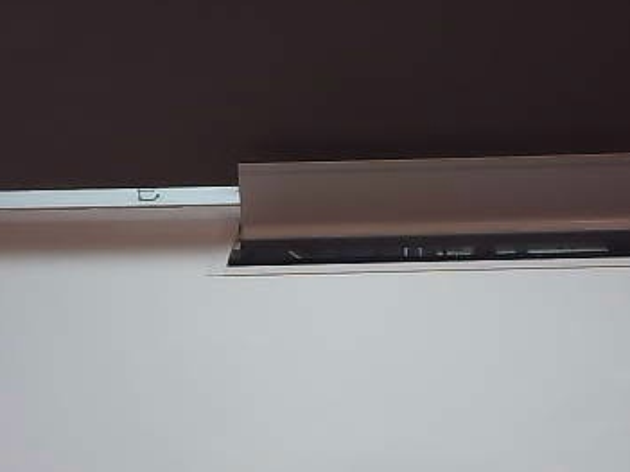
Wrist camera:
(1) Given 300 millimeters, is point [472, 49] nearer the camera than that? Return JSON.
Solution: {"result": false}
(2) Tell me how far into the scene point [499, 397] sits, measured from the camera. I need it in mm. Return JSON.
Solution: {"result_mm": 446}
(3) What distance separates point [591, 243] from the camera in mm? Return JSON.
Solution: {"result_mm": 643}
